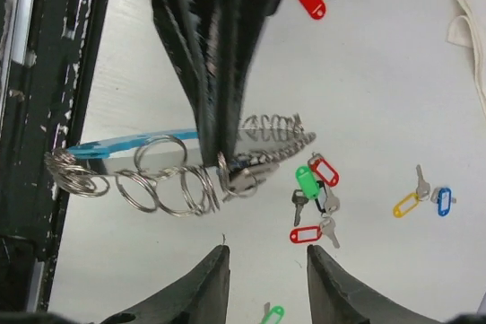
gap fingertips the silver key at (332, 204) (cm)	36
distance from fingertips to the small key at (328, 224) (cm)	37
